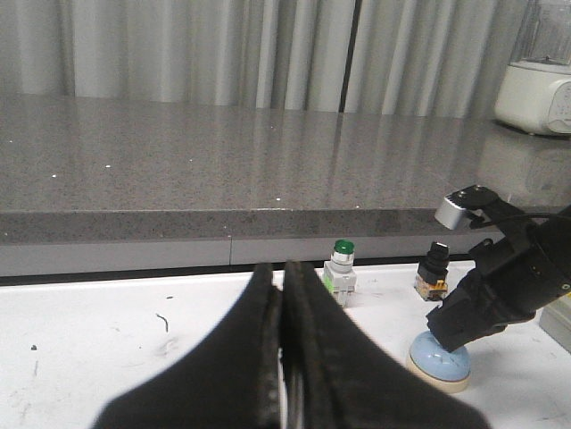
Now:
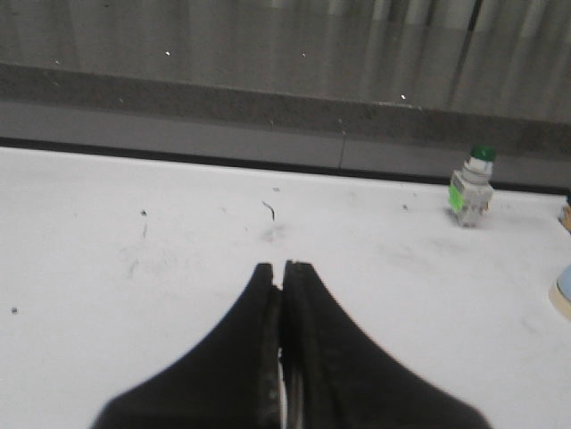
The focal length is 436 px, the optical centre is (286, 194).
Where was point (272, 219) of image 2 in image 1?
[166, 331]
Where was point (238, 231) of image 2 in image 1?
[132, 352]
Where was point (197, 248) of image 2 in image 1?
[91, 379]
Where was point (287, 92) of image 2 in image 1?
[173, 207]
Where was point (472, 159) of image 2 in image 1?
[336, 253]
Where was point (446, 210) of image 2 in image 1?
hidden
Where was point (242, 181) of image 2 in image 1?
[136, 295]
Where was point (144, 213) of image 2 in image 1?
[34, 348]
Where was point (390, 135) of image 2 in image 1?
[270, 233]
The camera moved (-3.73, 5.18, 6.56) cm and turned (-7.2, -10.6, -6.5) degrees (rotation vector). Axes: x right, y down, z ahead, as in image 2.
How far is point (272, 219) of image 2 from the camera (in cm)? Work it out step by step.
Same point in image 1: (166, 331)
Lens distortion: small
With the camera's turn undone = (166, 331) rotated by (7.2, 10.6, 6.5) degrees = (241, 260)
Parallax in y = 260 − 219 = 41 px
Pixels from centre = 260 − 194 = 66 px
Depth = (focal length × move down − pixels from centre × move ahead) / parallax = (436 × 5.18 − 66 × 6.56) / 41 = (2258.48 − 432.96) / 41 = 1825.52 / 41 = 44.5 cm
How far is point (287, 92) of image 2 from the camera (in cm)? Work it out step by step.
Same point in image 1: (173, 207)
Lens distortion: small
With the camera's turn undone = (173, 207) rotated by (7.2, 10.6, 6.5) degrees = (258, 144)
Parallax in y = 144 − 92 = 52 px
Pixels from centre = 144 − 194 = -50 px
Depth = (focal length × move down − pixels from centre × move ahead) / parallax = (436 × 5.18 − (-50) × 6.56) / 52 = (2258.48 − (-328)) / 52 = 2586.48 / 52 = 49.7 cm
